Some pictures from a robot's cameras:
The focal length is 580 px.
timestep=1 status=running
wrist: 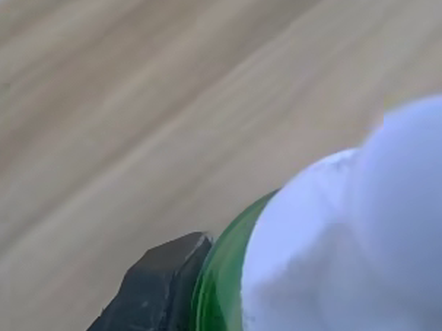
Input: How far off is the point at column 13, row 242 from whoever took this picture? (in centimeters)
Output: 16.4 centimetres
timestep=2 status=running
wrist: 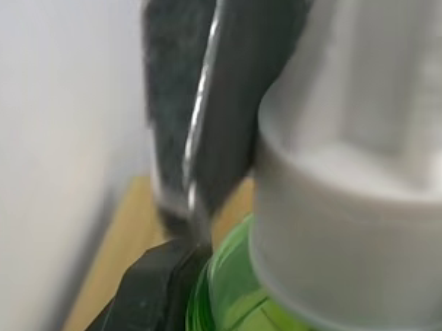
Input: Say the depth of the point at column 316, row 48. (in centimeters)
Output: 5.4 centimetres
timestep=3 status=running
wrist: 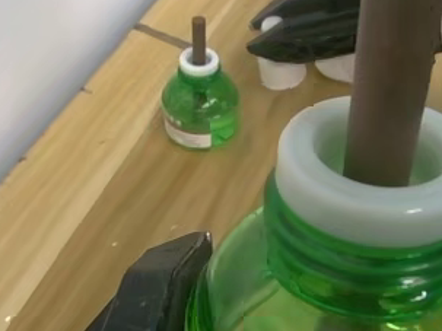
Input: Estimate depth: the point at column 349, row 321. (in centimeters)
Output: 6.1 centimetres
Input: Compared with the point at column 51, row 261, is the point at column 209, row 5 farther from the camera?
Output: yes
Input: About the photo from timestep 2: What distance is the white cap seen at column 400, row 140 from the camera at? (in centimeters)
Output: 5.2 centimetres
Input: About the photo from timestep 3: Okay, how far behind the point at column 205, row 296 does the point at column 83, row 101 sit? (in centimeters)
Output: 29.5 centimetres
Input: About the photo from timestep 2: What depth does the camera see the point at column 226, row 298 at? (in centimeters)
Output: 6.7 centimetres
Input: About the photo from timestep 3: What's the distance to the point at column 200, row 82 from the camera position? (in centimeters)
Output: 32.3 centimetres
